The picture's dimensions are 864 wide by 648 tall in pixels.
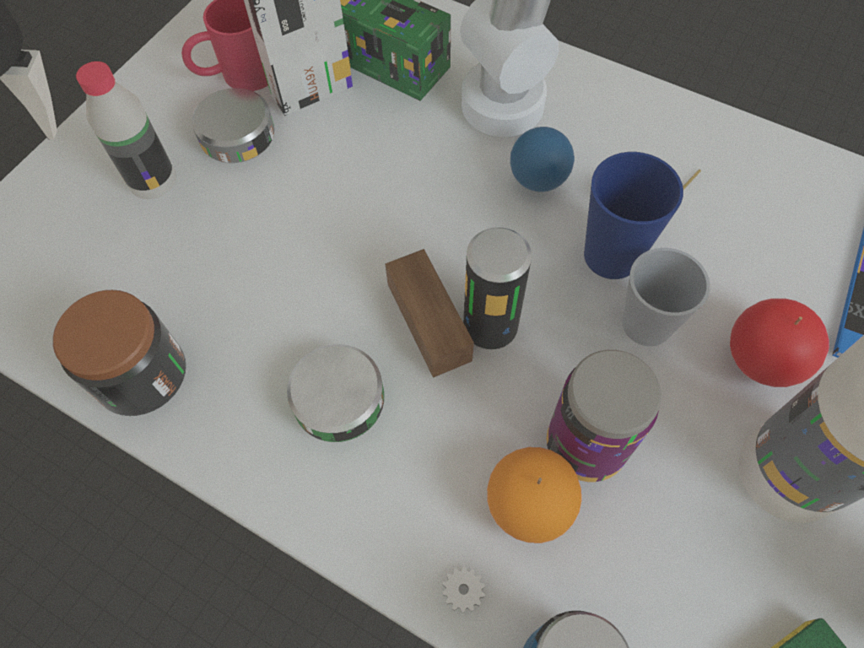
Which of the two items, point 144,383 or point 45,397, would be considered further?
point 45,397

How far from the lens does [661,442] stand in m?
0.655

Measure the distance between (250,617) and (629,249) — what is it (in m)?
0.944

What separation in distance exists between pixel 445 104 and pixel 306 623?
88.7 centimetres

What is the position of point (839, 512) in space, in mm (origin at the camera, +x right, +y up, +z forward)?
(347, -161, 623)

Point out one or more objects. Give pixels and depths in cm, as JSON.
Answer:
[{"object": "box", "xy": [398, 42], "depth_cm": 78.9}, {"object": "mug", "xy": [229, 46], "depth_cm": 80.2}]

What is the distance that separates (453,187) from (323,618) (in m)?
0.816

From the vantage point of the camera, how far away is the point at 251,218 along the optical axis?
30.54 inches

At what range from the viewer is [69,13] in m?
1.944

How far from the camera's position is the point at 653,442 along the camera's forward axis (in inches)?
25.78

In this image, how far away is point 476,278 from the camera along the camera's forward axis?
59.4cm

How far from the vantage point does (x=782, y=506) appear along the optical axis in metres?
0.601

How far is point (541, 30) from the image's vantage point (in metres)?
0.716

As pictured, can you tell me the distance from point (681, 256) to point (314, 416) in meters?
0.354

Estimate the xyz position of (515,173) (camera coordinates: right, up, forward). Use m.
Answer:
(0.086, 0.156, 0.757)

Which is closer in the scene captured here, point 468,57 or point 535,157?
point 535,157

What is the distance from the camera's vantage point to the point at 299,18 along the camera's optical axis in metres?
0.747
